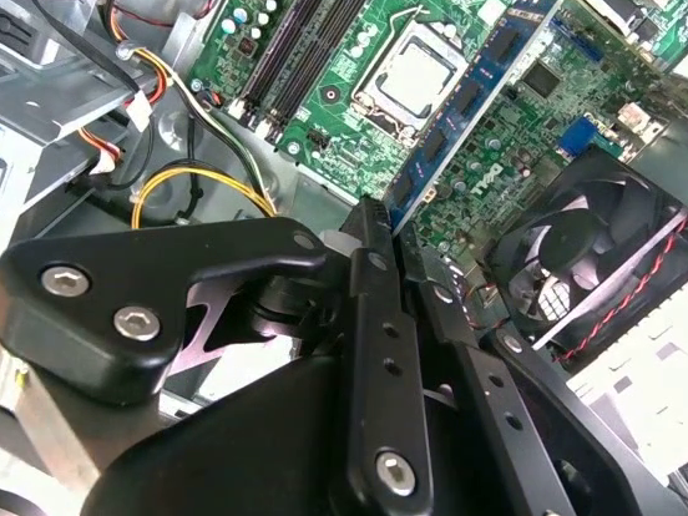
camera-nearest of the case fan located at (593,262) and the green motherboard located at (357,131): The case fan.
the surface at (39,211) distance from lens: 0.248 m.
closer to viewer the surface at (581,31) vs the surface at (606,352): The surface at (606,352).
